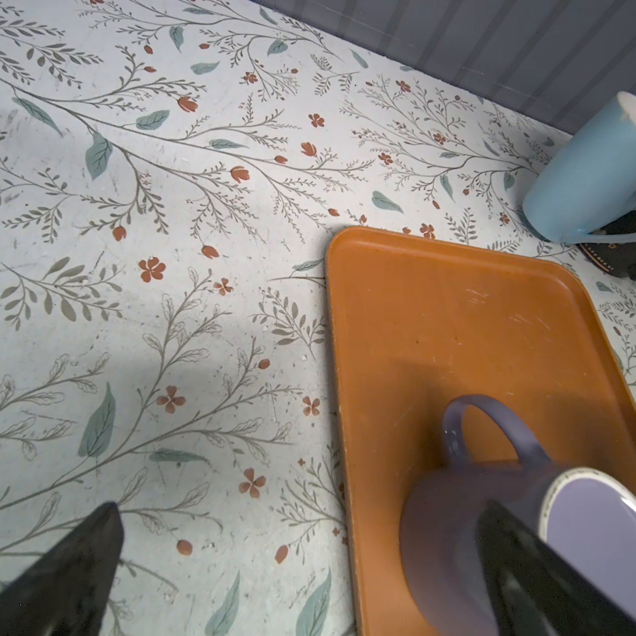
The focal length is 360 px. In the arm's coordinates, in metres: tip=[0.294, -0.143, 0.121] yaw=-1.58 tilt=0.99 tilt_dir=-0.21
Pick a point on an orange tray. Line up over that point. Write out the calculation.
Orange tray: pixel (452, 321)
Spot straight below the gripper: (233, 524)
Offset right in the picture ≈ 0.162 m
Offset up in the picture ≈ 0.131 m
Picture right, in the arm's axes = (cos(yaw), sin(yaw)) = (cos(-1.58), sin(-1.58)) = (-0.009, -1.000)
Picture up, in the arm's axes = (-sin(yaw), cos(yaw)) = (1.000, -0.009)
Move = offset right * picture right + offset up * picture up = 0.162 * (-0.009, -1.000) + 0.131 * (1.000, -0.009) = (0.130, -0.163) m
Target = tip + move = (0.294, -0.143) + (0.130, -0.163) = (0.424, -0.306) m
Length of the move = sqrt(0.130^2 + (-0.163)^2) = 0.208 m
Lined up already (within 0.02 m)? 0.208 >= 0.02, so no
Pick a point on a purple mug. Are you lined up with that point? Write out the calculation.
Purple mug: pixel (575, 506)
Spot straight below the gripper: (233, 524)
Offset right in the picture ≈ 0.131 m
Offset up in the picture ≈ 0.005 m
Picture right, in the arm's axes = (cos(yaw), sin(yaw)) = (cos(-1.58), sin(-1.58)) = (-0.009, -1.000)
Picture up, in the arm's axes = (-sin(yaw), cos(yaw)) = (1.000, -0.009)
Move = offset right * picture right + offset up * picture up = 0.131 * (-0.009, -1.000) + 0.005 * (1.000, -0.009) = (0.004, -0.131) m
Target = tip + move = (0.294, -0.143) + (0.004, -0.131) = (0.298, -0.274) m
Length of the move = sqrt(0.004^2 + (-0.131)^2) = 0.131 m
Lined up (within 0.02 m)? 0.131 >= 0.02, so no
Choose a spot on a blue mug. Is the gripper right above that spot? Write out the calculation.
Blue mug: pixel (628, 147)
Spot straight below the gripper: (233, 524)
Offset right in the picture ≈ 0.272 m
Offset up in the picture ≈ 0.241 m
Picture right, in the arm's axes = (cos(yaw), sin(yaw)) = (cos(-1.58), sin(-1.58)) = (-0.009, -1.000)
Picture up, in the arm's axes = (-sin(yaw), cos(yaw)) = (1.000, -0.009)
Move = offset right * picture right + offset up * picture up = 0.272 * (-0.009, -1.000) + 0.241 * (1.000, -0.009) = (0.239, -0.274) m
Target = tip + move = (0.294, -0.143) + (0.239, -0.274) = (0.533, -0.417) m
Length of the move = sqrt(0.239^2 + (-0.274)^2) = 0.364 m
Lined up (within 0.02 m)? 0.364 >= 0.02, so no
